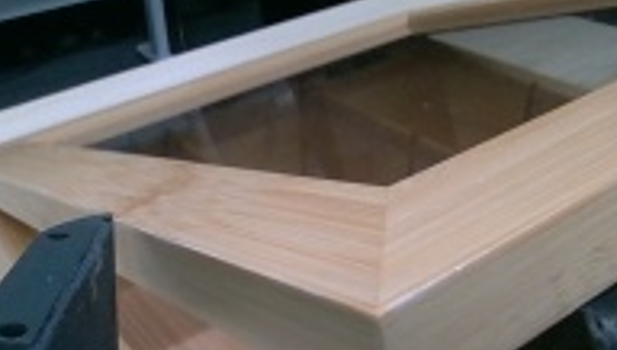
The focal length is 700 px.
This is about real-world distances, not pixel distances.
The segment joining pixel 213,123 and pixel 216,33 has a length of 2.2 m.
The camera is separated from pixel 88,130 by 0.3 m.
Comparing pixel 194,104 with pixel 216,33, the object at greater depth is pixel 216,33.
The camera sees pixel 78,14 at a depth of 2.4 m.
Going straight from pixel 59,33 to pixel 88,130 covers 2.2 m.
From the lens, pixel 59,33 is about 2.3 m away.
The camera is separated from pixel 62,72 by 2.2 m.
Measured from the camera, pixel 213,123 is 0.3 m away.
